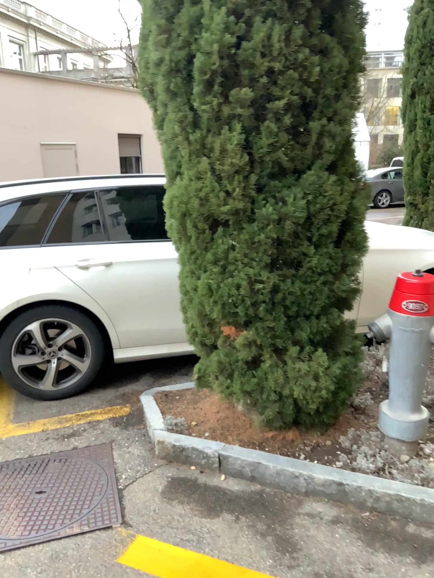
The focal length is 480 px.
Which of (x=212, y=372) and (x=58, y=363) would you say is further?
(x=58, y=363)

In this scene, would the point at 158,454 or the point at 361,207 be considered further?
the point at 158,454

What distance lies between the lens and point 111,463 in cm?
244

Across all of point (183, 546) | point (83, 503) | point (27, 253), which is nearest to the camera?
point (183, 546)

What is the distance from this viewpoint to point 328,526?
191 cm

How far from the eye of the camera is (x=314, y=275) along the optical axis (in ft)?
7.23

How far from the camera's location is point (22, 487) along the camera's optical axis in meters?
2.27

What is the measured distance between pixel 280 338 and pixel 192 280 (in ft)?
1.65

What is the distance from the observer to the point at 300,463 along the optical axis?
2.14 meters

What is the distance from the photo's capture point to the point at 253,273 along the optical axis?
6.90 ft

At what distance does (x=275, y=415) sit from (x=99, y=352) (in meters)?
1.38

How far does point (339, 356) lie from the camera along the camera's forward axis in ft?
7.95

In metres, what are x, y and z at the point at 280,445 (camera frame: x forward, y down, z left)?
(2.43, 0.82, -0.32)

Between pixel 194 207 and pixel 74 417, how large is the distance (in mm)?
1612

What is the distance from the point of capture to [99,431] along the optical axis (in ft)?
9.10

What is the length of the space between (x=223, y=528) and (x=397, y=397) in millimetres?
984

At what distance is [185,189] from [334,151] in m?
0.67

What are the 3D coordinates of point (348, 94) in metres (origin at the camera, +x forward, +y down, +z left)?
(2.01, -0.78, -0.55)

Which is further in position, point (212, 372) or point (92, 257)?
point (92, 257)

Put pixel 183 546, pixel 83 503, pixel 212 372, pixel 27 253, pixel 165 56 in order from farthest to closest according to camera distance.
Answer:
pixel 27 253 → pixel 212 372 → pixel 83 503 → pixel 165 56 → pixel 183 546

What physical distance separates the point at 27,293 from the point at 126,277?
0.62 meters

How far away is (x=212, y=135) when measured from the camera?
6.56ft

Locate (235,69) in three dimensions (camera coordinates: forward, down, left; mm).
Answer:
(1933, -852, -76)
